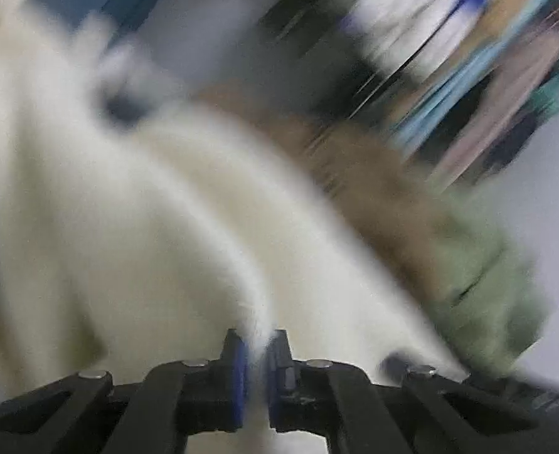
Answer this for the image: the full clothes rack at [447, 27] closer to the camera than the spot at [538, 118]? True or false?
true
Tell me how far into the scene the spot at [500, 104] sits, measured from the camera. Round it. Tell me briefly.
1.9 metres from the camera.
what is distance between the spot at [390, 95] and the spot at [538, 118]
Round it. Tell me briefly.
About 0.8 metres.
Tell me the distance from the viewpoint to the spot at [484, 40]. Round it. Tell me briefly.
1.7 metres from the camera.
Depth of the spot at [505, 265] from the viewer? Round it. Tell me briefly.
Roughly 0.9 metres.
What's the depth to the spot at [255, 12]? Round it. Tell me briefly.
About 2.3 metres from the camera.
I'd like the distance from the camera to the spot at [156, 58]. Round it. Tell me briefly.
Around 2.3 metres.
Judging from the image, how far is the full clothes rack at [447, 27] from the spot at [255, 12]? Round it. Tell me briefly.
approx 1.2 metres
